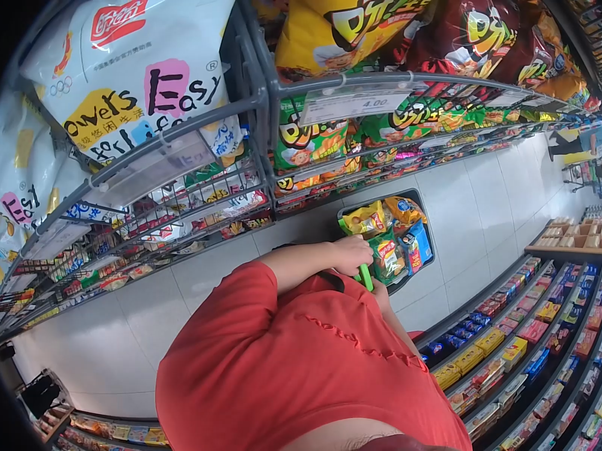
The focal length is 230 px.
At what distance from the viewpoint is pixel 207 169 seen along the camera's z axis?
1.374 ft

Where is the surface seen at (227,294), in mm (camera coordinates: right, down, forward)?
(-99, 90, 289)

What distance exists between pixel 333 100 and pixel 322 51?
0.161ft

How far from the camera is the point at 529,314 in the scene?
37.54 inches

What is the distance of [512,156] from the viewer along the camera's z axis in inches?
62.36

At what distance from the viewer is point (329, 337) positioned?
0.824 ft

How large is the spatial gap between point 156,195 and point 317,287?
18.04 inches

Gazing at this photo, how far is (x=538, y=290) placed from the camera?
3.467ft

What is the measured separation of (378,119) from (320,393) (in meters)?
0.46

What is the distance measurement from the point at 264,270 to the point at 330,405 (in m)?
0.23

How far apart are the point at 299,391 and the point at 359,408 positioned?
66mm

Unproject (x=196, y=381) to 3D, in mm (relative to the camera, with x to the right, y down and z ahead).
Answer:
(-95, 132, 151)

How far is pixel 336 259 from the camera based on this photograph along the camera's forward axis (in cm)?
50.6

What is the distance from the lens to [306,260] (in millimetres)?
462

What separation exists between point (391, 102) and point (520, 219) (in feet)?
8.77

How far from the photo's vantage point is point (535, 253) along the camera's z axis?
58.14 inches

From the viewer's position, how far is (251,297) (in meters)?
0.30

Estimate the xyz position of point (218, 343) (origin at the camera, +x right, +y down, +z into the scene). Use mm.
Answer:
(-86, 117, 202)
